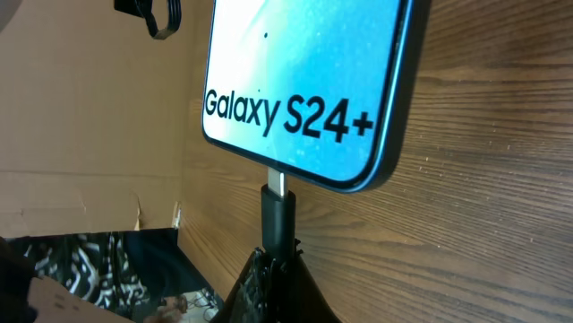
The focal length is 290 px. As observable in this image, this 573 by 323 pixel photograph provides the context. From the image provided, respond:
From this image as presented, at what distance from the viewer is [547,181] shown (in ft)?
0.677

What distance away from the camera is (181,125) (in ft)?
2.755

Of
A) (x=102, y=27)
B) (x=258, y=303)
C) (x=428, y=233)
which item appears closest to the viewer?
(x=258, y=303)

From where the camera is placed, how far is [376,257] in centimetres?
31.5

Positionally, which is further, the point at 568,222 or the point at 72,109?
the point at 72,109

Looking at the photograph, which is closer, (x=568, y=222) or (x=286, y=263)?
(x=286, y=263)

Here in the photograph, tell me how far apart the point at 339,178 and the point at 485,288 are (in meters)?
0.250

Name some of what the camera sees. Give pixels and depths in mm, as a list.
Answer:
- phone [304,81]: 67 mm

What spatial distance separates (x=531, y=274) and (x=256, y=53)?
0.840 feet

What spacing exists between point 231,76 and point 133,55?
31.64 inches

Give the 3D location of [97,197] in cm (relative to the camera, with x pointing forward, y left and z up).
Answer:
(73.4, 47.6, -9.6)

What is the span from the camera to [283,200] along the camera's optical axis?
0.280 feet

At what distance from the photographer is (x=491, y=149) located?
23.5cm

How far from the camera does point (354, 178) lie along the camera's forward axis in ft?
0.189

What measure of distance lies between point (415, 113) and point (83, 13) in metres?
0.789

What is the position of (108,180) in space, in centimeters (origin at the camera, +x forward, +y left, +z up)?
(74.6, 45.2, -5.3)

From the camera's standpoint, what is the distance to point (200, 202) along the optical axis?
29.06 inches

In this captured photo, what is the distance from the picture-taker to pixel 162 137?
0.812m
